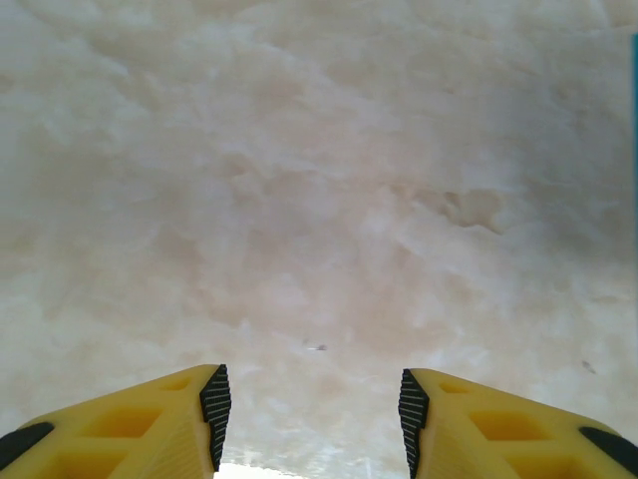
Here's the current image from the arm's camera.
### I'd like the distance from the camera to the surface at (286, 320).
215 mm

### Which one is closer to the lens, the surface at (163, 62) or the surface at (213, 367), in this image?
the surface at (213, 367)

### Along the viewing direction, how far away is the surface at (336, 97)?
233 mm

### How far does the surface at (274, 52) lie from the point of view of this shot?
227 mm

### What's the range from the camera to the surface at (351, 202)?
229 mm

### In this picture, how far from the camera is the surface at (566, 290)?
256 mm

